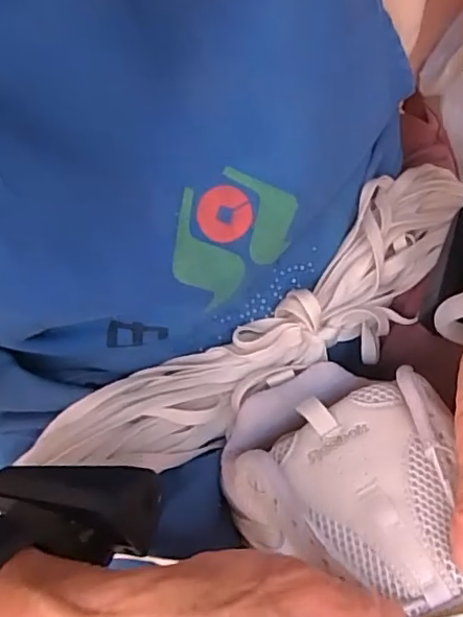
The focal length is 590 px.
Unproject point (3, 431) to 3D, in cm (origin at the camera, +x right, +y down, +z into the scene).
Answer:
(-12.2, 7.3, 35.6)

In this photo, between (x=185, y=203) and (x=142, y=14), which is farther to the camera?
(x=185, y=203)

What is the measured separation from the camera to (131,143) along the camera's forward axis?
0.25 metres

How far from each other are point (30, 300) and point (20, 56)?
90mm

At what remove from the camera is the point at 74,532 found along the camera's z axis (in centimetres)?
23.0

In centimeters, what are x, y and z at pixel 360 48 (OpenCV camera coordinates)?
(6.0, -11.2, 27.3)

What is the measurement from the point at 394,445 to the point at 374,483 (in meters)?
0.02

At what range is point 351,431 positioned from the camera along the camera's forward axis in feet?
0.85

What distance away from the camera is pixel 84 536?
23.0 centimetres

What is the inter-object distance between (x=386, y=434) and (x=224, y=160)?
0.455 ft

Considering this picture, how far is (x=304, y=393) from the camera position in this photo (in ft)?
1.03

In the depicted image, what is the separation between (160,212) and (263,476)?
0.399 feet

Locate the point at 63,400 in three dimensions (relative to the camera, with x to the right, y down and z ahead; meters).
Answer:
(-0.085, 0.053, 0.338)

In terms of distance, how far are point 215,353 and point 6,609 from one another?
0.591ft

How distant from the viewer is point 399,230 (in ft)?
1.11

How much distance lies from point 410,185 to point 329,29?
13.6 centimetres

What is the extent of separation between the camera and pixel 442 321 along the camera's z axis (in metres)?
0.24

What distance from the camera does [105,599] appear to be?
176mm

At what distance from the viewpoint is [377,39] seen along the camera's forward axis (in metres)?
0.28
